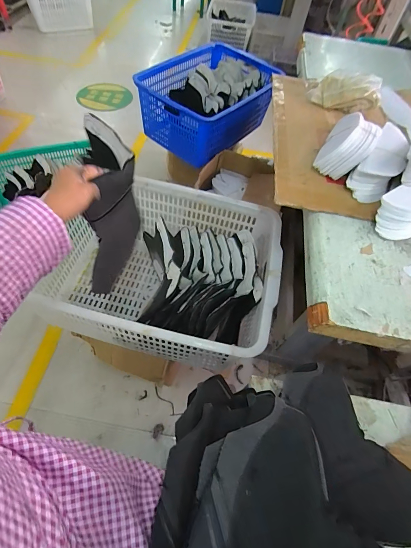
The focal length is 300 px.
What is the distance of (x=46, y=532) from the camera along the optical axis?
0.23m

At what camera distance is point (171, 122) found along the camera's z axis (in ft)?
3.95

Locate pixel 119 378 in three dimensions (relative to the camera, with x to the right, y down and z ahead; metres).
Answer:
(-0.312, 0.372, 1.047)

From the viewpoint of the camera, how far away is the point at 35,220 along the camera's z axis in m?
0.38

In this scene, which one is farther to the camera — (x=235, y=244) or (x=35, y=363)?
(x=35, y=363)

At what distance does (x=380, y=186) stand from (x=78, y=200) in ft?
1.83

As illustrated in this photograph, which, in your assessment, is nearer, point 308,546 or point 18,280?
point 308,546

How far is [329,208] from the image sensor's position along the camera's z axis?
59.0cm

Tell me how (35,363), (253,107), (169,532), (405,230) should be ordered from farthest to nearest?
(253,107)
(35,363)
(405,230)
(169,532)

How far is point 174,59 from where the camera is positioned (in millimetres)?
1315

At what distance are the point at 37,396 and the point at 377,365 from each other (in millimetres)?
1223

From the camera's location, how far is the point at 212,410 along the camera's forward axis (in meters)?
0.39

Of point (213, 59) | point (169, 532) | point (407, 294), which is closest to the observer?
point (169, 532)

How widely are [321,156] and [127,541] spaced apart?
689mm

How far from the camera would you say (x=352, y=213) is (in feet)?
1.94

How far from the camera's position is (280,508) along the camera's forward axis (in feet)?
0.85

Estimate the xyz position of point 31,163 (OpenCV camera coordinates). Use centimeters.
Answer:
(-80.5, -50.4, 133.1)

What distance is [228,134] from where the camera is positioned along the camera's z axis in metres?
1.28

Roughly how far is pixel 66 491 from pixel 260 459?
0.23 m

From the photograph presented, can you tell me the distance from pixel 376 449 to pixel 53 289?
805 mm

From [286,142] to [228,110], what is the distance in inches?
22.38

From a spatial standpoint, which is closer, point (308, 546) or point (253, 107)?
point (308, 546)

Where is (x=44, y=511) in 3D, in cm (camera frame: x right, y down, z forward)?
(-13.7, 20.0, 24.3)
